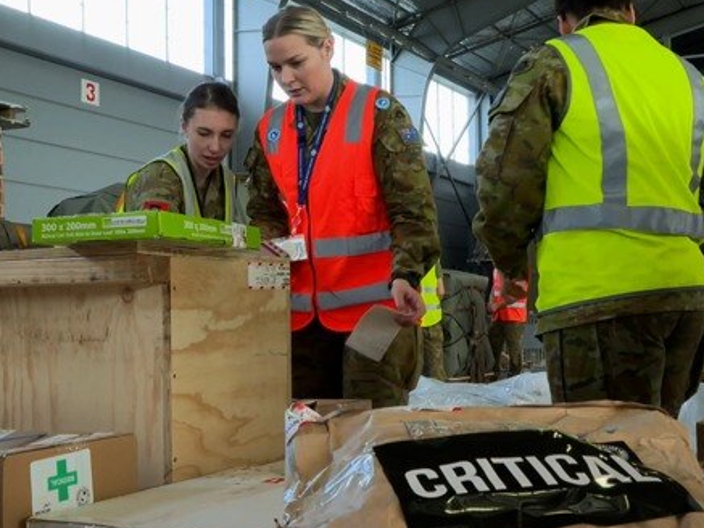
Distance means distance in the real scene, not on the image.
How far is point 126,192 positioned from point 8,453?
1285 millimetres

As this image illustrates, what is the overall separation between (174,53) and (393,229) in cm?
666

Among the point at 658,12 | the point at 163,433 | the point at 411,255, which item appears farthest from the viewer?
the point at 658,12

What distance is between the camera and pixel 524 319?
893 cm

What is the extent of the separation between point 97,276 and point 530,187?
0.89 meters

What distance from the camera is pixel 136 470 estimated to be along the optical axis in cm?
154

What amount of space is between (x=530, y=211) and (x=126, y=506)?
1.01 metres

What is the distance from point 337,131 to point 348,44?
8.46 m

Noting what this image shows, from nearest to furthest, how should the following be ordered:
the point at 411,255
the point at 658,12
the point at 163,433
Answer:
1. the point at 163,433
2. the point at 411,255
3. the point at 658,12

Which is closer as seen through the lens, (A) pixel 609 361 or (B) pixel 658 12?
(A) pixel 609 361

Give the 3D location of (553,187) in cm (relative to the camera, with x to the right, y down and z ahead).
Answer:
(43, -17, 185)

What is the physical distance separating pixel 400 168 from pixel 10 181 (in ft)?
17.3

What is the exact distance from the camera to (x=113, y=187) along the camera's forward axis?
6.37 meters

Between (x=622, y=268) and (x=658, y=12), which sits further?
(x=658, y=12)

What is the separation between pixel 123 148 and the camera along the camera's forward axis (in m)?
7.72

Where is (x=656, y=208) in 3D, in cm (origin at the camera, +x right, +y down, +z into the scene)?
(63, -12, 176)

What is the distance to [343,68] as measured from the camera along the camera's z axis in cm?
1029

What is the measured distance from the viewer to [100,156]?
749 cm

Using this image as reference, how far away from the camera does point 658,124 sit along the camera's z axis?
1800mm

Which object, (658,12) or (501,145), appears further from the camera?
(658,12)

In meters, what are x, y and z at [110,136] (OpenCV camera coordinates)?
(-2.05, -1.09, 7.60)

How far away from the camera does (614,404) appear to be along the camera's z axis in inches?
44.7

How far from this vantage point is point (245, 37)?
28.7ft
